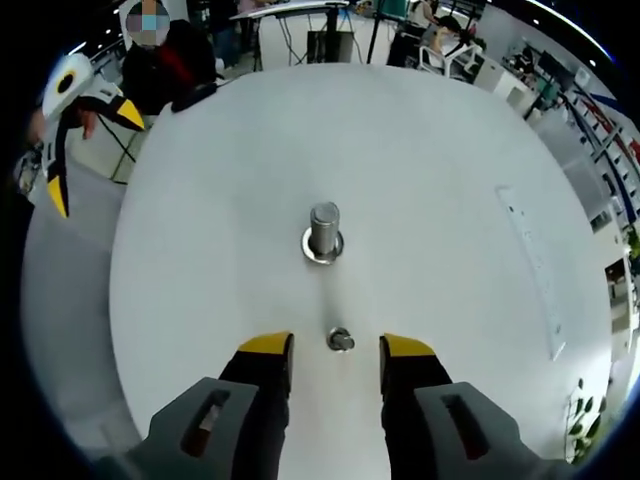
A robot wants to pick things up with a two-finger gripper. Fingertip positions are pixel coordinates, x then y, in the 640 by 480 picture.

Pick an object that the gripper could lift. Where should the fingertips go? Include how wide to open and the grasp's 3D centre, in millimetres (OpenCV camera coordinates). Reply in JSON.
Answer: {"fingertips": [[298, 228], [350, 240]], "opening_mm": 41, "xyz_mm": [-2, -8, 163]}

